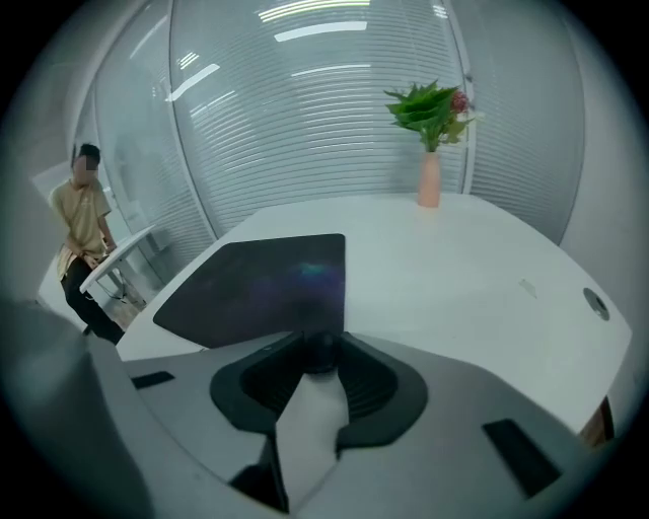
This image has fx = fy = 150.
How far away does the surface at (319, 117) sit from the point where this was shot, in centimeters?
I'd say 39.2 cm.
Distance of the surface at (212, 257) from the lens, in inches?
Roughly 10.7 in.
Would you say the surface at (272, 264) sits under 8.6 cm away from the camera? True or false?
false
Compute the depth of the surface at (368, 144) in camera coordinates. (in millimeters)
I'd estimate 423 mm.
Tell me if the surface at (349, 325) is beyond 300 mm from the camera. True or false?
false
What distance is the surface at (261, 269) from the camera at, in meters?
About 0.190 m from the camera.
